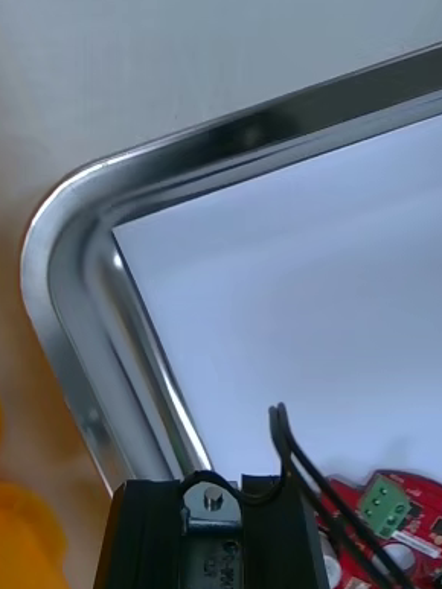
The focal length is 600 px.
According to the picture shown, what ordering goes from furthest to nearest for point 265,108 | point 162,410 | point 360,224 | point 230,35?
point 162,410, point 360,224, point 230,35, point 265,108

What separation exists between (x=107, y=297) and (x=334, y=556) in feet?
0.439

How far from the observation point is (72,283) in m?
0.192

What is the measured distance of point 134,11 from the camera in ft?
0.579

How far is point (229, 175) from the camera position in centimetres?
19.3

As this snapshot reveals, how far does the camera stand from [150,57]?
18.2cm

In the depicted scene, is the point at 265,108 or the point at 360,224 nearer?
the point at 265,108

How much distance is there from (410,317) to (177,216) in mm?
89

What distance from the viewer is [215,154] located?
16.3cm

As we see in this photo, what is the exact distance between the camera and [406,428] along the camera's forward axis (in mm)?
231

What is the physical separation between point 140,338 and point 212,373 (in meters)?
0.029

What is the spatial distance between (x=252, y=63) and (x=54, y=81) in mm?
64

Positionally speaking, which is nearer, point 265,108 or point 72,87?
point 265,108

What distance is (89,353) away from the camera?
193 millimetres

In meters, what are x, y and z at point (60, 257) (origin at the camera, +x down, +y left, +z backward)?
(-0.011, 0.048, -0.179)

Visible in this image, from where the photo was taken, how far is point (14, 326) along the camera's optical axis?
218 mm

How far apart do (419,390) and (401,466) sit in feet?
0.108

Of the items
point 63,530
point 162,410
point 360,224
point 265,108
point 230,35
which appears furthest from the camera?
point 63,530

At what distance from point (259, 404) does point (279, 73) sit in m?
0.118

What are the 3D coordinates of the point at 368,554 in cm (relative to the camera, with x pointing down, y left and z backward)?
(10.1, -5.8, -24.8)

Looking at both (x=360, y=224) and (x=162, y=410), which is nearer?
(x=360, y=224)

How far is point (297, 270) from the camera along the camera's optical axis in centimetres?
20.7

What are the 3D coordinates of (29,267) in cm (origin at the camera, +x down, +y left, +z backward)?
(-0.8, 5.7, -17.7)
